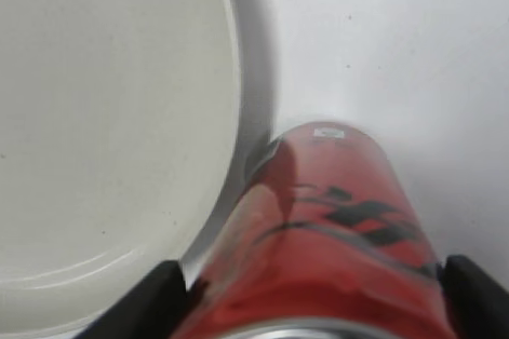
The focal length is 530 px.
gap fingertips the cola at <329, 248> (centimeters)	3.5
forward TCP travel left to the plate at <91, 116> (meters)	0.100
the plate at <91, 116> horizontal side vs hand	left
